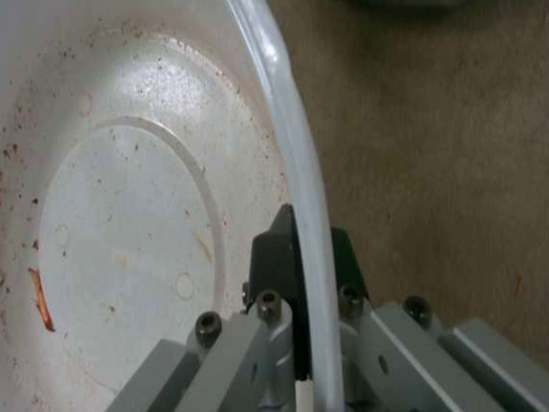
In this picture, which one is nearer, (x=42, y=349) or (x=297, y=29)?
(x=42, y=349)

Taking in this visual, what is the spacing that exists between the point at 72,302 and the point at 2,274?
43mm

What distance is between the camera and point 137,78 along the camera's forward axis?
0.574 ft

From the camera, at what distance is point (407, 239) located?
24.22 inches

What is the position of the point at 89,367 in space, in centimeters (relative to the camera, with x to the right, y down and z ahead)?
(-11.0, 7.2, 18.3)

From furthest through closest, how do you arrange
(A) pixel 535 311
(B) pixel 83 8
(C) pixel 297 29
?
1. (C) pixel 297 29
2. (A) pixel 535 311
3. (B) pixel 83 8

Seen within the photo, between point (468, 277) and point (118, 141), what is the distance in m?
0.61

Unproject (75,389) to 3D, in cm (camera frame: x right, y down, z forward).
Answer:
(-11.8, 8.2, 18.3)

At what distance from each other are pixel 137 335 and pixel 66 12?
13.9 cm

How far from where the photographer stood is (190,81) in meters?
0.17

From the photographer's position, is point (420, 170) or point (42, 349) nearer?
point (42, 349)

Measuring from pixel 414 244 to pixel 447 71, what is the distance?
24.9 cm

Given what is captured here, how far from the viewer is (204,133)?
17.1cm

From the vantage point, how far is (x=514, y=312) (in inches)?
21.64

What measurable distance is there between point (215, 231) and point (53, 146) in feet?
0.35

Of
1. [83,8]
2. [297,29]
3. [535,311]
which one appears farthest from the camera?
[297,29]

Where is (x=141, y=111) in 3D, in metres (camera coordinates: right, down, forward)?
(-0.077, -0.041, 0.177)

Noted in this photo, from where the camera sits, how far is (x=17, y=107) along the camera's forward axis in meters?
0.17

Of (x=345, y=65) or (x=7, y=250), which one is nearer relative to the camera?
(x=7, y=250)

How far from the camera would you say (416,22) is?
1.927 ft

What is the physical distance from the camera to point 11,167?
17.9 cm

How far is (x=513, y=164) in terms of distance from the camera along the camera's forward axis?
0.54 meters

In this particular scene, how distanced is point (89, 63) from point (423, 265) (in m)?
0.60
